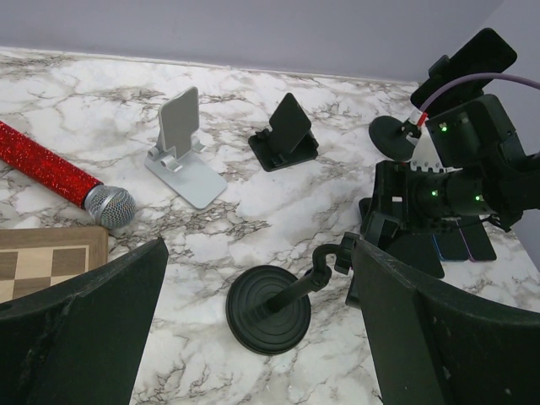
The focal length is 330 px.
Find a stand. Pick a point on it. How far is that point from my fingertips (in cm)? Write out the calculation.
Where the fingertips would meet: at (258, 248), depth ≈ 14.9 cm
Stand: at (173, 160), depth ≈ 43.3 cm
Forward = object depth − fingertip depth = 43.3 − 14.9 = 28.4 cm
Right of the fingertips ≈ -12.3 cm
Down from the fingertips ≈ -7.9 cm
Distance = √(forward² + right² + down²) = √(28.4² + (-12.3)² + (-7.9)²) = 31.9 cm
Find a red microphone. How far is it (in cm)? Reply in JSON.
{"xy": [110, 204], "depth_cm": 37.3}
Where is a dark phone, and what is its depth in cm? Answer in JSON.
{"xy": [406, 246], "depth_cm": 55.6}
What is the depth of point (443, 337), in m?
0.071
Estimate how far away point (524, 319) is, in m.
0.059
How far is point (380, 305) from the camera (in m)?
0.112
